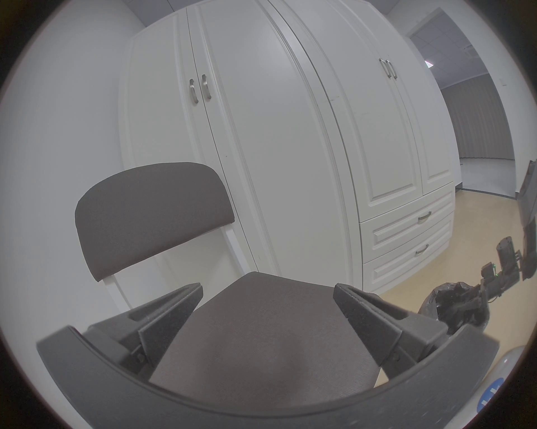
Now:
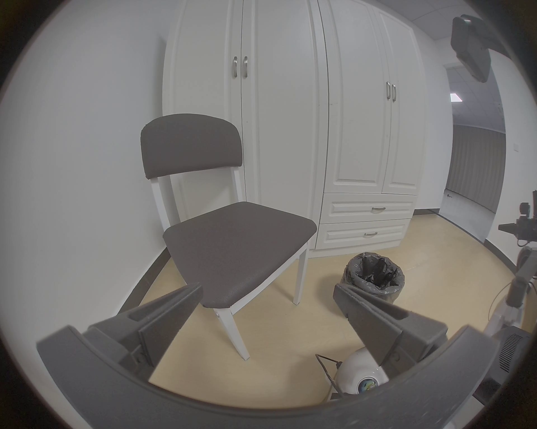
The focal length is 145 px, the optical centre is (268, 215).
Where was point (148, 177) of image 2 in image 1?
[97, 278]
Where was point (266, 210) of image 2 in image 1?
[289, 290]
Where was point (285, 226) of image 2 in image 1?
[336, 331]
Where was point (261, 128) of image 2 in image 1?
[248, 159]
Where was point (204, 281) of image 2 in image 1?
out of view
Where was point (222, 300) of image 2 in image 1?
out of view
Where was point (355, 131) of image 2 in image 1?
[372, 127]
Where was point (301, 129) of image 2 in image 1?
[305, 144]
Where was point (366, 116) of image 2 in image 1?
[377, 104]
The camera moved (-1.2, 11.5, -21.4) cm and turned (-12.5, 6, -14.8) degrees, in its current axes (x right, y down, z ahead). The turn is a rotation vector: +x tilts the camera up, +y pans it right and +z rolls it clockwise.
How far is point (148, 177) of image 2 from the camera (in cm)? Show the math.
Same point in image 1: (97, 278)
Lens distortion: too large to triangulate
Depth ≈ 35.6 cm
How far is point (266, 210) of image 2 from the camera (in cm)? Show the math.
Same point in image 1: (289, 290)
Lens distortion: too large to triangulate
Depth ≈ 53.5 cm
